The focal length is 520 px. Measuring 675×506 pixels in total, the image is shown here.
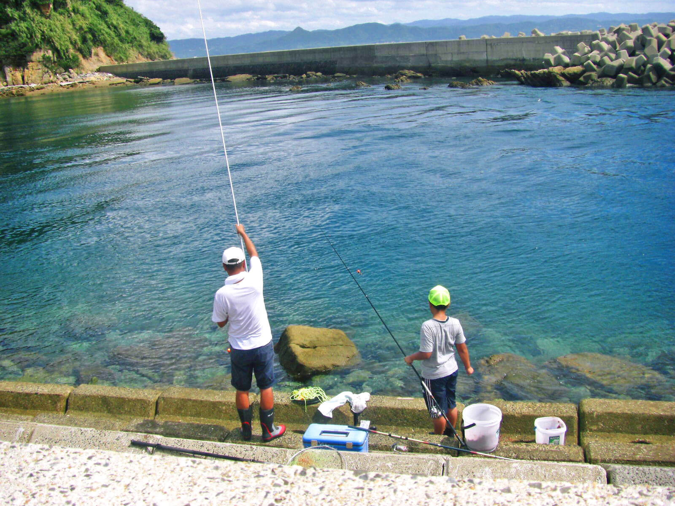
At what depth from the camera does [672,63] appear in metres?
28.4

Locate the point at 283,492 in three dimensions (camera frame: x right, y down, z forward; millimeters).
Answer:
(-287, 1279, 2764)

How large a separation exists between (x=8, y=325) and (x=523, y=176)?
39.8 feet

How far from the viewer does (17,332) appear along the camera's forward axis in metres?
7.93

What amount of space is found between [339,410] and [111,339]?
4509mm

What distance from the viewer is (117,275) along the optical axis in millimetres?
9648

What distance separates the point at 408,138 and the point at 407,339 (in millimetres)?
13518

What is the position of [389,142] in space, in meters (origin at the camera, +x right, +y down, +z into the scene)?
(1.92, -4.08, 19.08)

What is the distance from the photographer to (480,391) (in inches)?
231

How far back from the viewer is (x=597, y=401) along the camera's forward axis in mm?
4402

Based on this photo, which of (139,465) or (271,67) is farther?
(271,67)

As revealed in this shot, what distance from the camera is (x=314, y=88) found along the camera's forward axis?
41250 mm

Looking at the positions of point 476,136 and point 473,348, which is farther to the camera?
point 476,136

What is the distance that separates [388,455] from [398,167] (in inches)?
514

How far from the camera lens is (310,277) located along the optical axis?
9250 millimetres

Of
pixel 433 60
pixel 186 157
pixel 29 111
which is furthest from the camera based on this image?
pixel 433 60

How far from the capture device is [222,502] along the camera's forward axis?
270 cm

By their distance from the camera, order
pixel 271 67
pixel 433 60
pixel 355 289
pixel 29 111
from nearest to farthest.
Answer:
pixel 355 289, pixel 29 111, pixel 433 60, pixel 271 67

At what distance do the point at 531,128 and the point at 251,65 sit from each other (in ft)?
150

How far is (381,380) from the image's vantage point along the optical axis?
6.26m

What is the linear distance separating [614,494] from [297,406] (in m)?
2.81

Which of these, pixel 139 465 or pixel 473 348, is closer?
pixel 139 465

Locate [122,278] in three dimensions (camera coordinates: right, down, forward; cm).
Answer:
(-395, 48, 950)
